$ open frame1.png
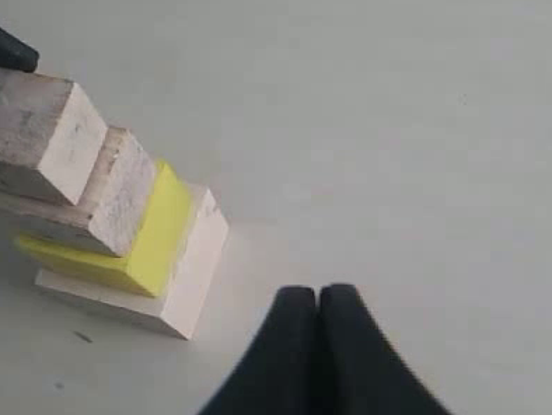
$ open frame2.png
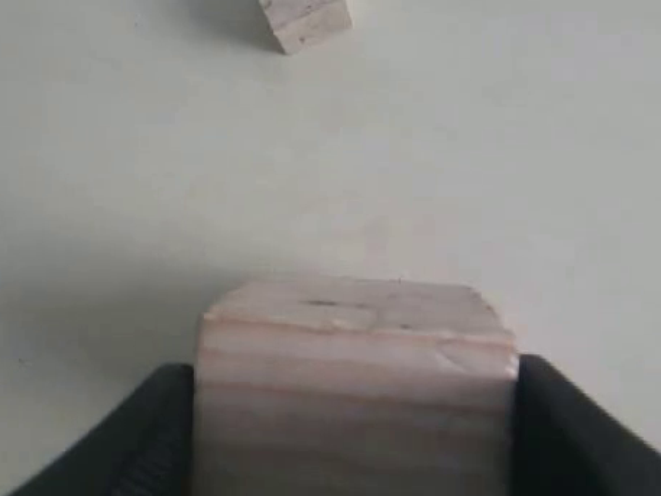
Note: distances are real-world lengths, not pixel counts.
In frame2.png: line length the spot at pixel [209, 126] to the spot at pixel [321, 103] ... 6.3 cm
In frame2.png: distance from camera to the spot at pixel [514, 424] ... 11.3 cm
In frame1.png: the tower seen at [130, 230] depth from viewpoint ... 34.4 cm
